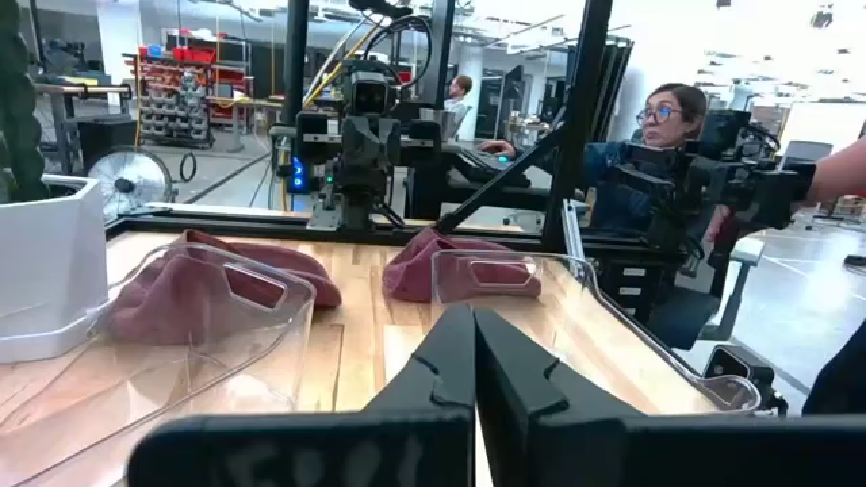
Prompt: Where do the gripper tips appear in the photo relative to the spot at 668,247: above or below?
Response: below

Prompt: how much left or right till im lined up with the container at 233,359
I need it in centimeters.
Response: 17.3 cm left

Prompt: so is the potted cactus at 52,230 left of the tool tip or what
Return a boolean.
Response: true

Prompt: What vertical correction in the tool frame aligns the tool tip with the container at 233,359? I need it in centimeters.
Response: 14.7 cm down

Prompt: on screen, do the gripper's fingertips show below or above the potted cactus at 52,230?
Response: below

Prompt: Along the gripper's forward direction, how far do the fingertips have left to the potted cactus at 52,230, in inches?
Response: 9.8 in

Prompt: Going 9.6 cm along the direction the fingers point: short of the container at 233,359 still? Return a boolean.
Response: true

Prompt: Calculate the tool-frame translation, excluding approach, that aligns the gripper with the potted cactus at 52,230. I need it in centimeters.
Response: 33.5 cm left, 5.6 cm down

